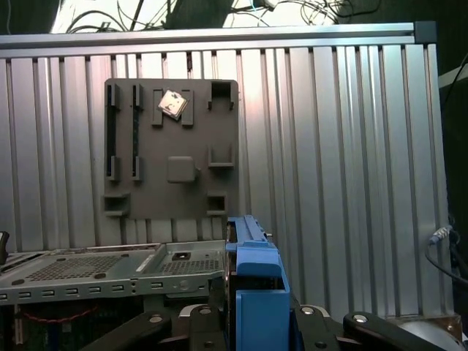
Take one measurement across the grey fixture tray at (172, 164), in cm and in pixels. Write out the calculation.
Actual size ~ 21.6 cm
Edges: (171, 80), (171, 218)
Size in pixels = 218 - 80 = 138 px
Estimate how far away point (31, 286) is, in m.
0.275
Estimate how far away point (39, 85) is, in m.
0.450
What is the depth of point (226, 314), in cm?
11.4
